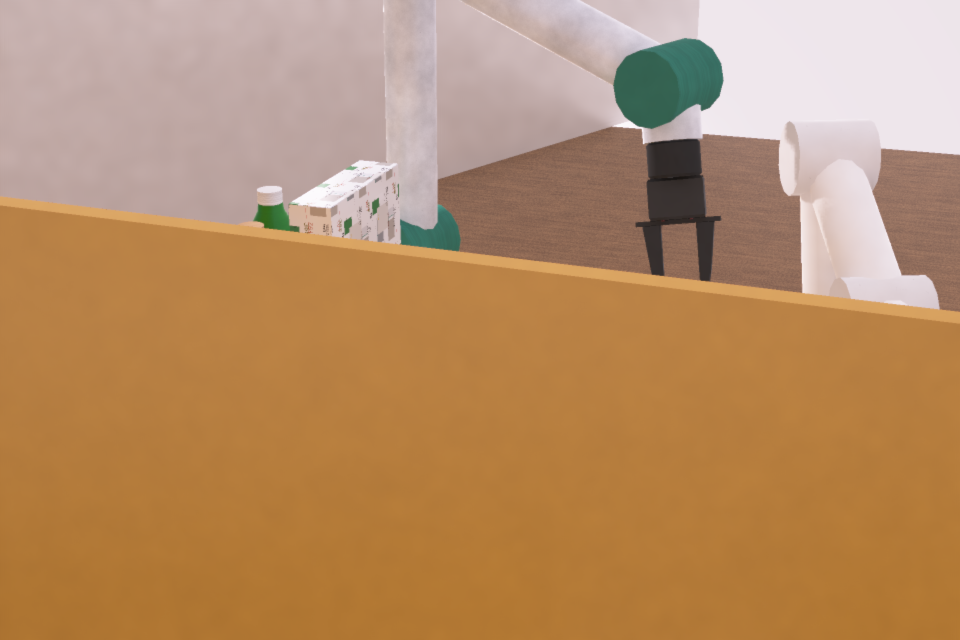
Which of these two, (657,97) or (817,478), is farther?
(657,97)

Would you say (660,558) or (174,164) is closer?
(660,558)

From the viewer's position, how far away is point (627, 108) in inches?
60.48

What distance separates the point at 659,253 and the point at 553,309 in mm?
700

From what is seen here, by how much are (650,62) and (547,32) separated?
14.6 centimetres

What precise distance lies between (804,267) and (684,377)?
687 millimetres

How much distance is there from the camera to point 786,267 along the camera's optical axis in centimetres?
430.8

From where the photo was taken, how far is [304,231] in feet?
4.782

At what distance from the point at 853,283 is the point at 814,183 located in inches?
6.02

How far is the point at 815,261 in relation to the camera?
1.485 m

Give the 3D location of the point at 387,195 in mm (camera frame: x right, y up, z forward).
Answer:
(-113, 152, 1582)

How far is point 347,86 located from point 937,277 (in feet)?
7.218

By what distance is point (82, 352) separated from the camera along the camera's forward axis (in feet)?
3.457

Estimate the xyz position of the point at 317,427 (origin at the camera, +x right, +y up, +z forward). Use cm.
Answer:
(-12.5, -8.3, 99.4)

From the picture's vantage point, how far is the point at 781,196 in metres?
5.047

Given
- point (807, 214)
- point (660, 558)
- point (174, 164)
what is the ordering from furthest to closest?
point (174, 164), point (807, 214), point (660, 558)

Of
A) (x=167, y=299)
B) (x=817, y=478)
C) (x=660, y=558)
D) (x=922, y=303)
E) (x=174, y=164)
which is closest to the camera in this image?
(x=817, y=478)

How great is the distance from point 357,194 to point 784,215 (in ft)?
11.720

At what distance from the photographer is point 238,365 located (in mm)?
1000

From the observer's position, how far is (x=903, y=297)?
1.365m

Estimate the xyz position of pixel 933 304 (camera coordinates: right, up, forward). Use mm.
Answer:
(478, 16, 1364)

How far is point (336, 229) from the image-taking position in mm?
1456

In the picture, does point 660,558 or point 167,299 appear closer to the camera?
point 660,558
